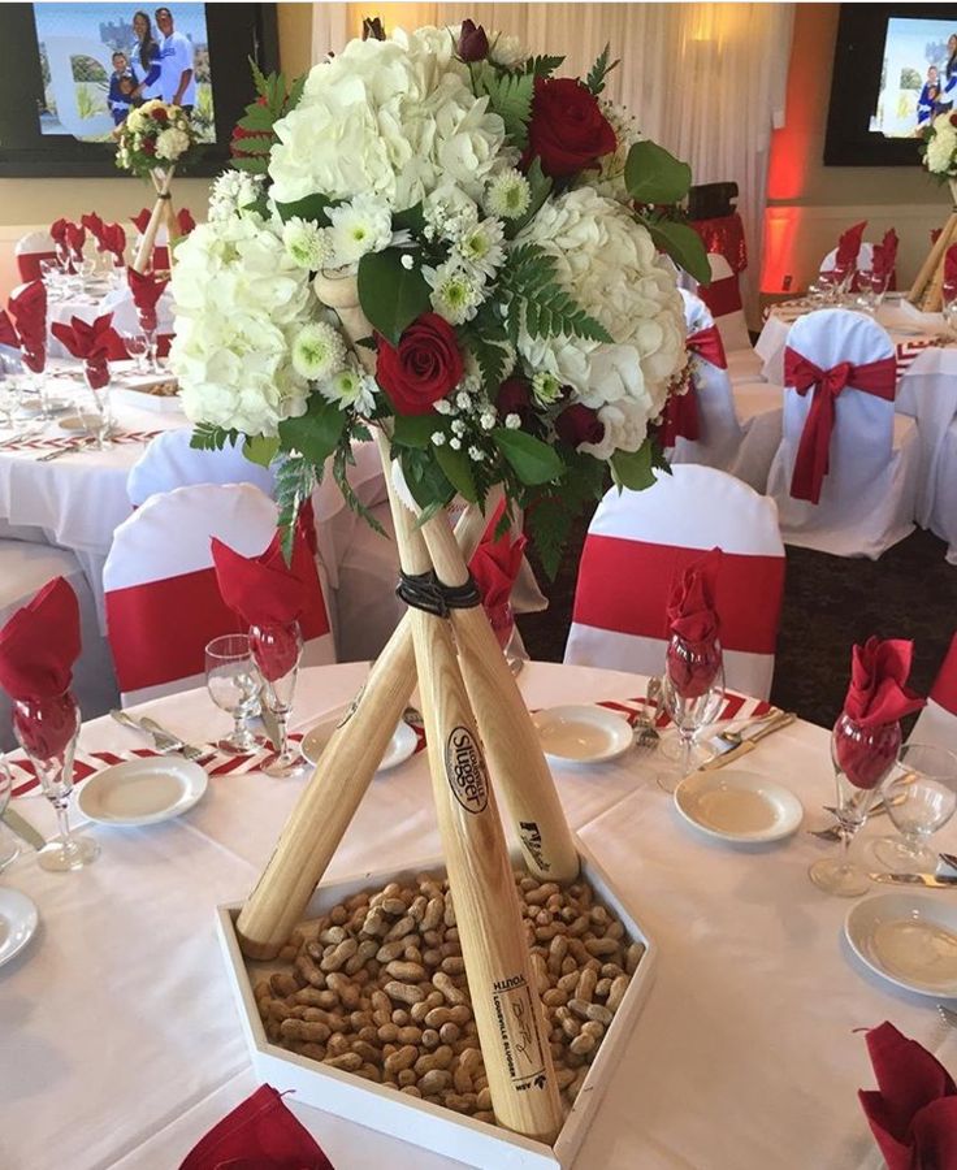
Measure how far the wooden baseball bat at [477, 874] and the wine glass at [55, 771] are from each other.
[A] 58 cm [B] 105 cm [C] 32 cm
Answer: [A]
Could you tell me how far apart the floral arrangement at [440, 278] and the spot at pixel [467, 800] really are?
[A] 11 cm [B] 101 cm [C] 22 cm [D] 48 cm
Answer: [D]
How far does the camera sit from the wine glass at [55, 771]?
[A] 98 cm [B] 28 cm [C] 52 cm [D] 182 cm
Answer: [D]
Along the camera's viewing axis, how much farther is the spot at pixel [775, 931] than the spot at pixel [467, 800]?
[A] 80 cm [B] 44 cm [C] 24 cm [D] 13 cm
Answer: [C]
Depth reading at the wooden baseball bat at [477, 874]?
[A] 266 cm [B] 845 cm [C] 474 cm [D] 149 cm
Answer: [D]
Which is further into the scene, the floral arrangement at [440, 278] or the spot at pixel [740, 893]?
[A] the floral arrangement at [440, 278] [B] the spot at pixel [740, 893]
Answer: [B]
What's the depth of the spot at pixel [232, 658] in this frame?
[A] 577 cm [B] 347 cm [C] 961 cm [D] 208 cm
Answer: [D]
